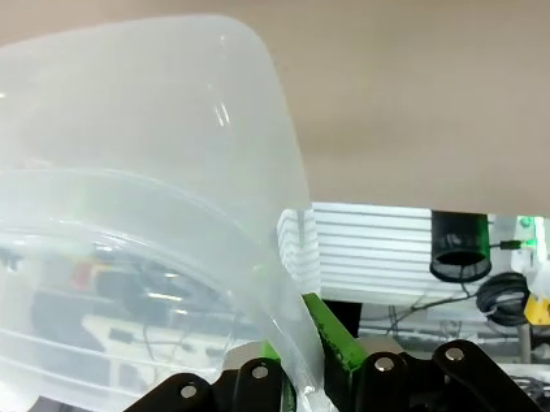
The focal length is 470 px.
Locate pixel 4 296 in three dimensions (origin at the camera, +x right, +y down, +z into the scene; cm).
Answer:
(-16.2, 5.4, 24.7)

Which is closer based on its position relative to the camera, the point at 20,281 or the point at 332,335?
the point at 332,335

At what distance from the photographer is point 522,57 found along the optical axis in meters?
0.270

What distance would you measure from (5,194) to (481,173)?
1.149ft

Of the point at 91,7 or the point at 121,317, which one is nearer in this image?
the point at 121,317

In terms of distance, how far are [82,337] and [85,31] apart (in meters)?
0.220

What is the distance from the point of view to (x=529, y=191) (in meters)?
0.365

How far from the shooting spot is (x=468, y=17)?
10.16 inches

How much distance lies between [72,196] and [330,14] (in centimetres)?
22.7

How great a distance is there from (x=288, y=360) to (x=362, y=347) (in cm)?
1.9

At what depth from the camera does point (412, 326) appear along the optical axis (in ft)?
2.996

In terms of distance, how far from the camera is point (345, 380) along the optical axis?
0.111 meters

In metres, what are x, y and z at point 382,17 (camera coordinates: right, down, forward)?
(0.067, -0.118, 0.273)

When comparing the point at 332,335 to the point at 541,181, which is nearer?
the point at 332,335

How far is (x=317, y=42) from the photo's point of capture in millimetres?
298

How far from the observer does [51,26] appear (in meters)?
0.321

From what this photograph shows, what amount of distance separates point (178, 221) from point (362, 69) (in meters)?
0.239

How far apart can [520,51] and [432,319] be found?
0.712m

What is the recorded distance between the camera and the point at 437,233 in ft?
1.931

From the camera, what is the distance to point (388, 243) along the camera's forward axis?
2.350 feet

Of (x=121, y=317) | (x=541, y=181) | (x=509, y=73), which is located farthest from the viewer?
(x=541, y=181)

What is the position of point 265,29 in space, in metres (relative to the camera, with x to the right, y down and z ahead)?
(-0.007, -0.117, 0.298)

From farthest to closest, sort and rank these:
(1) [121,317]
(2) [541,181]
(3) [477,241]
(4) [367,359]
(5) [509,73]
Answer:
(3) [477,241]
(2) [541,181]
(5) [509,73]
(1) [121,317]
(4) [367,359]
